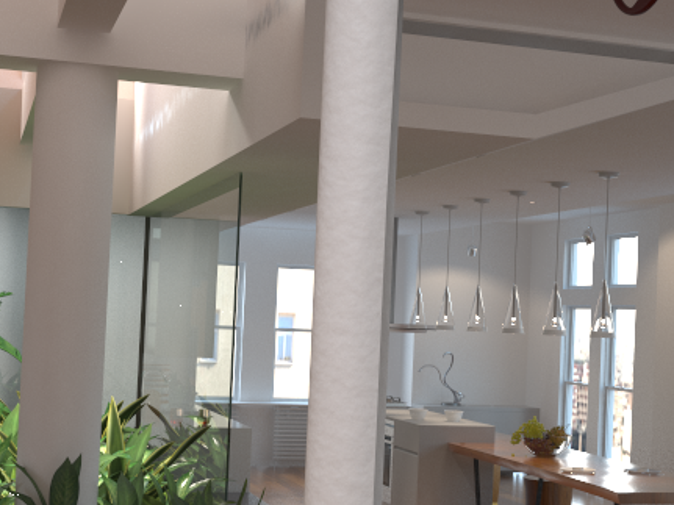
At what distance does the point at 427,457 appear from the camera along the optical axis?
1018cm

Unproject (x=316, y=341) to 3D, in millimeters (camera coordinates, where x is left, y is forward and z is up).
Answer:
(26, 1868, -120)

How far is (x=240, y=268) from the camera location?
14956mm

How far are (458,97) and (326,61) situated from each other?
3.27 meters

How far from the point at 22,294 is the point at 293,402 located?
5.43 meters

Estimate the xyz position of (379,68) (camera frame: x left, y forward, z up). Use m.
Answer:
(-0.06, 1.87, 0.25)

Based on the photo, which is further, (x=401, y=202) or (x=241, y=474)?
(x=401, y=202)

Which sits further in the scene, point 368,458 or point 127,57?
point 127,57

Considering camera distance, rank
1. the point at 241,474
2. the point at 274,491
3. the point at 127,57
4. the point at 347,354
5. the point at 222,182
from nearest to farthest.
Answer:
1. the point at 347,354
2. the point at 127,57
3. the point at 222,182
4. the point at 241,474
5. the point at 274,491

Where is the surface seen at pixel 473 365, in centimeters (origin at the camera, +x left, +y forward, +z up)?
(-147, 1487, -121)

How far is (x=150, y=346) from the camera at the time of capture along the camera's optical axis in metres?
9.62

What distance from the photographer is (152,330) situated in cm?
959

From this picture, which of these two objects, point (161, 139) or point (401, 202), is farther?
point (401, 202)

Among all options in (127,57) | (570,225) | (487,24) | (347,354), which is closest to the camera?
(347,354)

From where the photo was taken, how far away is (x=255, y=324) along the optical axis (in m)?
14.9

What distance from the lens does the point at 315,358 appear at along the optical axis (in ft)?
6.13

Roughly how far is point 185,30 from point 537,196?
4.54 m

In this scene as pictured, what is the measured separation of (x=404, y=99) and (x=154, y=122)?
407cm

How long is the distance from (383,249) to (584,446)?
12193 mm

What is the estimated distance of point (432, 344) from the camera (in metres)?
14.8

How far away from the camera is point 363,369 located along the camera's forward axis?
1846 mm

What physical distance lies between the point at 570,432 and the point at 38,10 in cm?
945

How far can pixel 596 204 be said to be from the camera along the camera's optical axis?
33.7 ft
